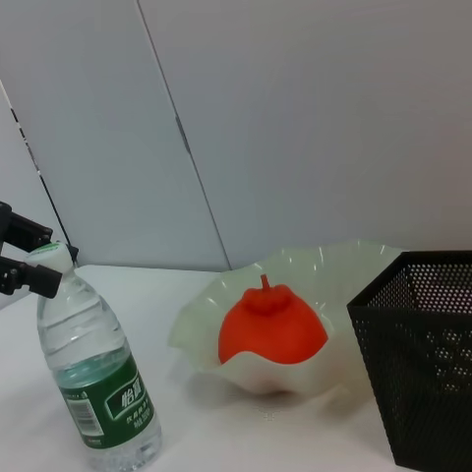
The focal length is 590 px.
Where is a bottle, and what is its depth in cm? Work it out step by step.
Position in the image: (86, 349)
Opposite edges: (52, 373), (127, 343)
Size in pixels = √((127 - 52)² + (373 - 343)²) = 81 px
Real size ≈ 6.0 cm
Distance = focal length · real size / size in pixels = 590 · 6.0 / 81 = 43.7 cm
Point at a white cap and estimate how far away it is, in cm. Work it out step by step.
Position in the image: (53, 256)
Opposite edges: (34, 251), (72, 260)
Size in pixels = √((72 - 34)² + (260 - 251)²) = 39 px
Real size ≈ 2.8 cm
Distance = focal length · real size / size in pixels = 590 · 2.8 / 39 = 42.4 cm
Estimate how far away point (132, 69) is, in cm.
75.8
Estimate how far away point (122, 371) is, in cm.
44.0
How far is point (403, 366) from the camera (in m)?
0.326
